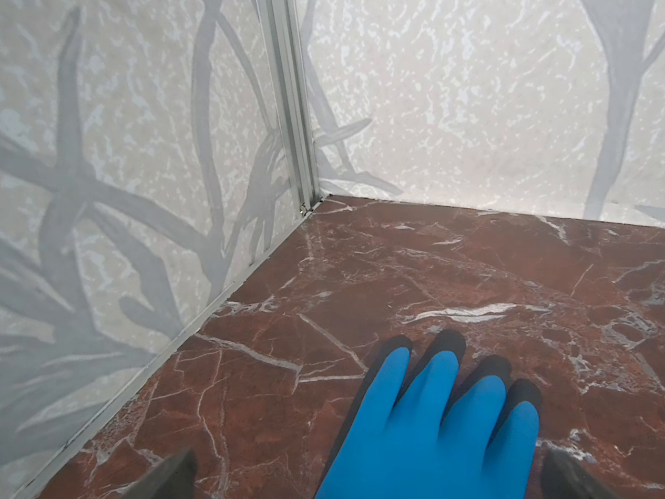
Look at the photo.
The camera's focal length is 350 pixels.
Point 563,244 closer than 100 mm to the lens? Format: JSON Answer: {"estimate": false}
Calculate the distance from point 382,461 to point 573,97. I need it in mm. Format: JSON Answer: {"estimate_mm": 404}
farther from camera: point 573,97 or point 531,306? Format: JSON Answer: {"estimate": "point 573,97"}
Pick the farther one: point 382,461 or point 559,20. Format: JSON Answer: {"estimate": "point 559,20"}
Depth check: is point 210,295 in front of point 549,239 from the camera's point of view? Format: JSON Answer: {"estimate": false}
what's the real distance point 531,306 to point 563,244
I need it in mm. Format: JSON Answer: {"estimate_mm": 109}
How far apart are point 549,239 and point 559,20 in real space, point to point (mm)? Format: JSON Answer: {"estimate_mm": 207}
